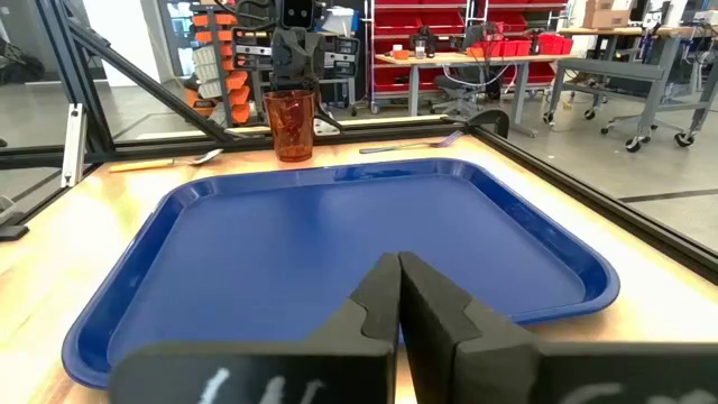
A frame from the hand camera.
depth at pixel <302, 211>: 46.8 centimetres.
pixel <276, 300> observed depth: 32.0 centimetres.
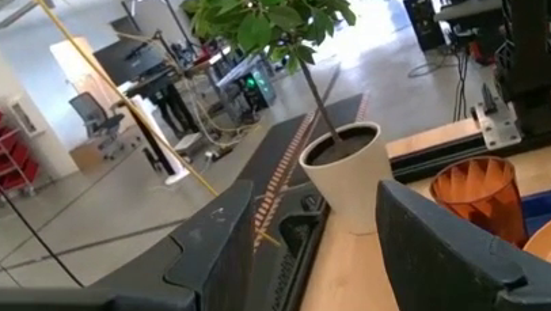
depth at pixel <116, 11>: 567.9 centimetres.
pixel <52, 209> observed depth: 527.9 centimetres.
